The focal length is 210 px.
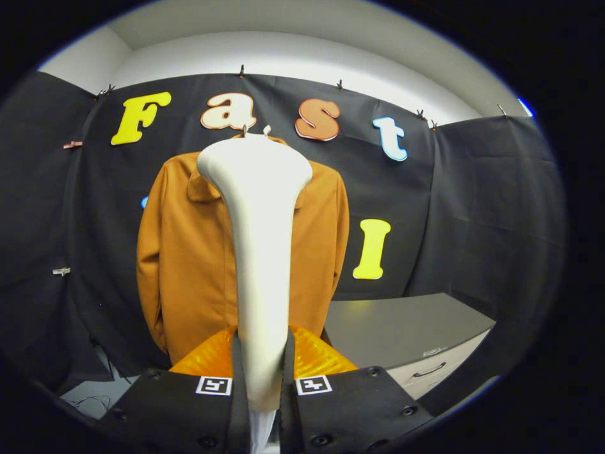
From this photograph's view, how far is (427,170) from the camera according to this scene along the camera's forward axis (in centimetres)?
95.6

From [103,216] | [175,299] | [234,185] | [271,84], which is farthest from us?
[271,84]

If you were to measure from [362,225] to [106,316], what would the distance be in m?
1.336

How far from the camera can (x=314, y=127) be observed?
2.648 feet

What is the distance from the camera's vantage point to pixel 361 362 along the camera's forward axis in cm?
27.2

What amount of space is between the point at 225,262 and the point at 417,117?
4.441 ft

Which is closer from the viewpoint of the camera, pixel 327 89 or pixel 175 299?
pixel 175 299

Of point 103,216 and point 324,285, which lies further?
point 103,216

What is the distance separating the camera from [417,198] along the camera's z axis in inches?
37.67

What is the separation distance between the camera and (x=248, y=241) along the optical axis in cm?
10.9

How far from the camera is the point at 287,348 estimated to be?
9.8cm

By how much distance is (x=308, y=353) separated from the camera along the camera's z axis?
93mm

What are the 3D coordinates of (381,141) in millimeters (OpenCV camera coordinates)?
(392, -461, 878)

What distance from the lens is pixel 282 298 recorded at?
10.9cm

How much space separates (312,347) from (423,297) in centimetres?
61.9

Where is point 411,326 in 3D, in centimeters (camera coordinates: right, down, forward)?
(27.0, 25.7, 39.0)

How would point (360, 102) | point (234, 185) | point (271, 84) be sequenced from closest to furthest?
1. point (234, 185)
2. point (271, 84)
3. point (360, 102)

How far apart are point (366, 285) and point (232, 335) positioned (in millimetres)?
923

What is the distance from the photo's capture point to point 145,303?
12.77 inches

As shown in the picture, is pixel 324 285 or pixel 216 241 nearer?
pixel 216 241

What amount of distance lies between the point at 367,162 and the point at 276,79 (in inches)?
25.43

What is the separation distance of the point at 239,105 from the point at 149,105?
1.475 feet

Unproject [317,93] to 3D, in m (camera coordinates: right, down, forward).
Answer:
(0.110, -0.735, 0.819)
